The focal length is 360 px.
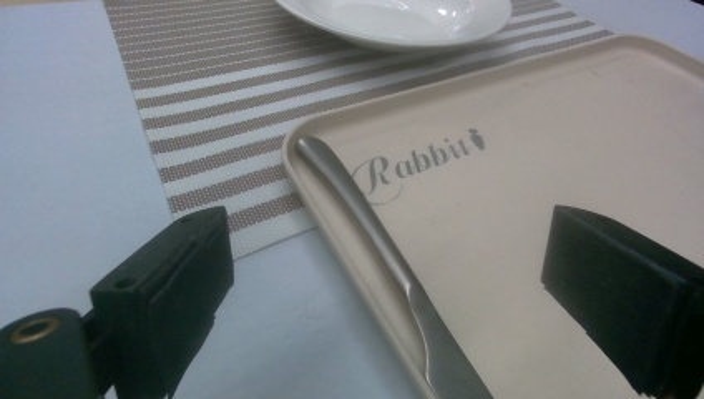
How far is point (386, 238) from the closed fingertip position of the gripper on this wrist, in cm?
6.7

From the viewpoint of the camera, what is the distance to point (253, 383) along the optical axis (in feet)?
0.447

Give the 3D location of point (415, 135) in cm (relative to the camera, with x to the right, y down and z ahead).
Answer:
(4.1, -4.1, 23.1)

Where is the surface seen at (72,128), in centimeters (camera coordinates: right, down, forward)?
(-16.4, -4.1, 20.9)

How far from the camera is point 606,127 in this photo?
259mm

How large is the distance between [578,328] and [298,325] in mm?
126

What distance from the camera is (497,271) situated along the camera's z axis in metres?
0.176

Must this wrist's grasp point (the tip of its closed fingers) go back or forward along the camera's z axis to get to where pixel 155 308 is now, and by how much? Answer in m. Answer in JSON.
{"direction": "back", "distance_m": 0.053}

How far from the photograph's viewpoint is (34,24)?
0.273 metres

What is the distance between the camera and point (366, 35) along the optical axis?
24.5 cm

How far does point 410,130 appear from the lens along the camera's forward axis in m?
0.233

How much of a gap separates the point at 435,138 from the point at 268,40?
0.164 meters

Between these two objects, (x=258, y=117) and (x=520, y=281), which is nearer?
(x=520, y=281)

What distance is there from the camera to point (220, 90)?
245 millimetres

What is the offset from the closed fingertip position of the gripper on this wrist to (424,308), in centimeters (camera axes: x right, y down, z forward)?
(2.2, 4.0, 4.5)

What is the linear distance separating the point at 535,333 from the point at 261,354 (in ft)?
0.388

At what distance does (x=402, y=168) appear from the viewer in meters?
0.211

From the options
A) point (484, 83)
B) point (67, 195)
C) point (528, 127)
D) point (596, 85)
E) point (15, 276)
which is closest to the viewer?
point (15, 276)

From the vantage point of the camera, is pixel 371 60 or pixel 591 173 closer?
pixel 591 173

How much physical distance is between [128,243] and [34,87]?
148 millimetres

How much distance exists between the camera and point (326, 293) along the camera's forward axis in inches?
6.36

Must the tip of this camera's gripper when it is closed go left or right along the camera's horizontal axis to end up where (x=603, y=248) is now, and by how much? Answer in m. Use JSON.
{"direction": "right", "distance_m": 0.043}

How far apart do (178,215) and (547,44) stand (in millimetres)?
351

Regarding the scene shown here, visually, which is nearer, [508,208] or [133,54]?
[508,208]

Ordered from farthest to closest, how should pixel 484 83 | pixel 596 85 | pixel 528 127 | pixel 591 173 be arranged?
pixel 596 85 > pixel 484 83 > pixel 528 127 > pixel 591 173

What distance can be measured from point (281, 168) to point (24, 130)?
14.9 cm

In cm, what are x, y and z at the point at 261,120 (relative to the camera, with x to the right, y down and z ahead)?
(-5.8, -5.0, 23.0)
